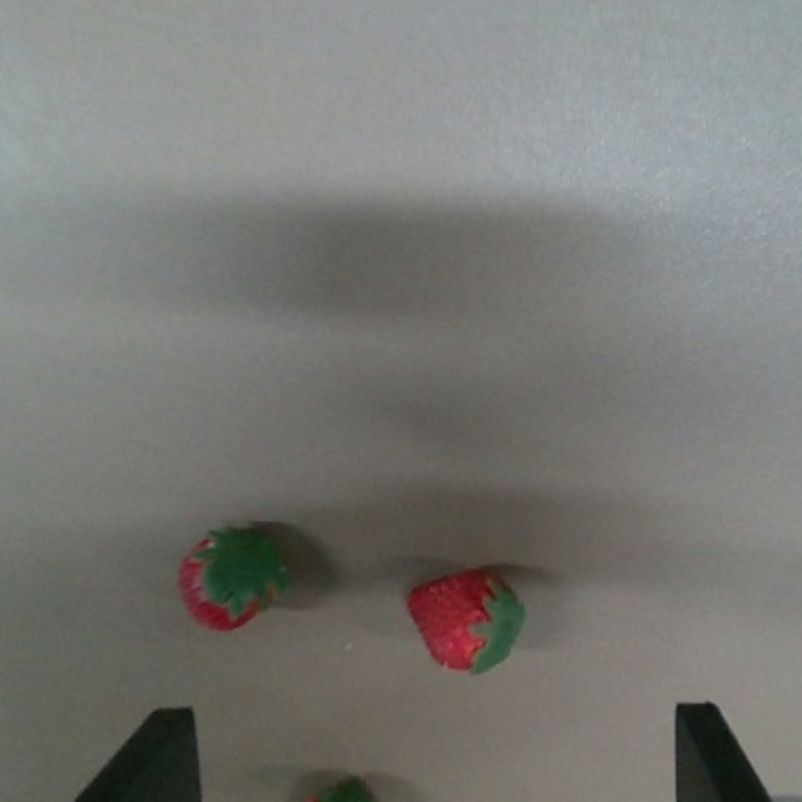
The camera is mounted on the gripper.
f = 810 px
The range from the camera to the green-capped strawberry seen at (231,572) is 0.260 m.
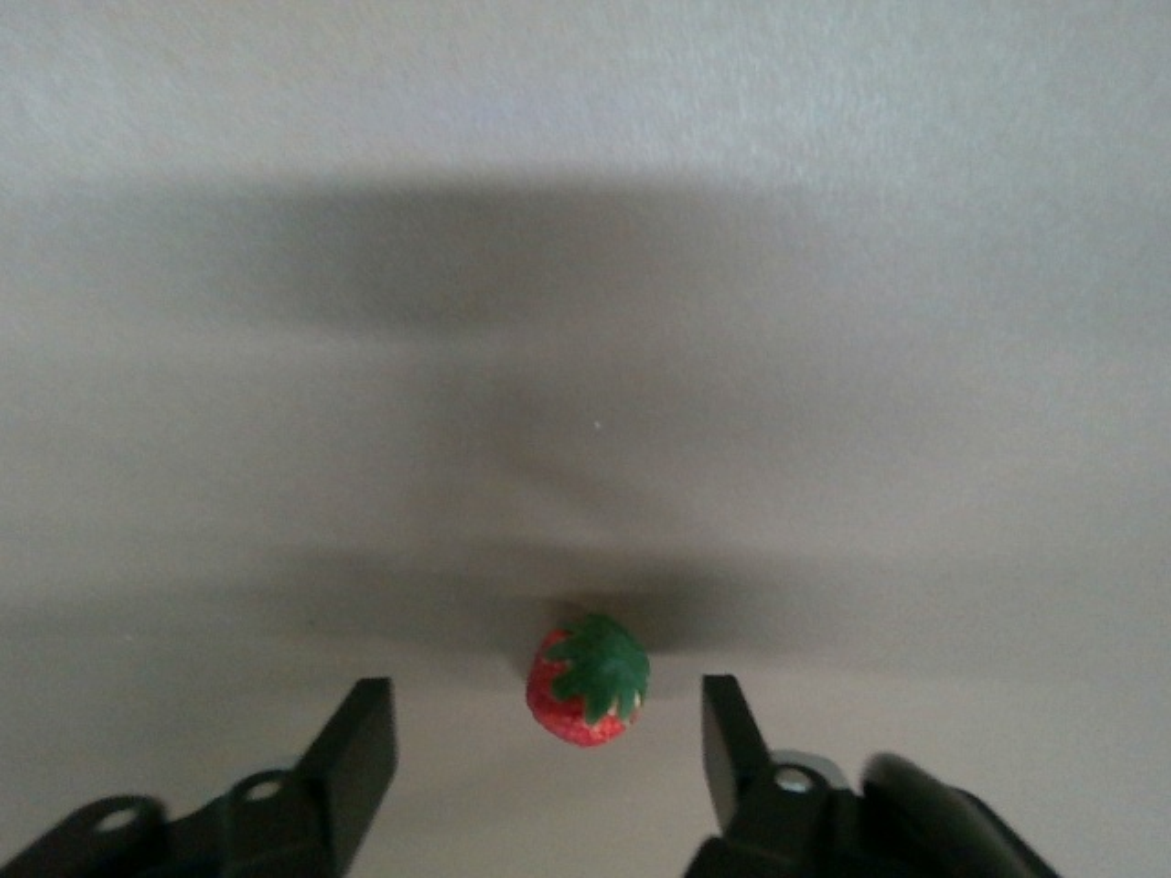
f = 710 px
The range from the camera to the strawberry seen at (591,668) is 0.180 m.
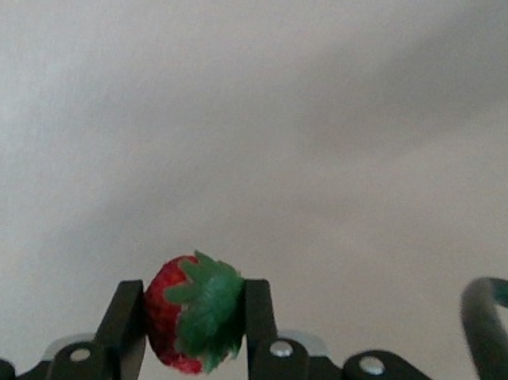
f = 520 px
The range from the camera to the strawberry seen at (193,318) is 0.137 m.
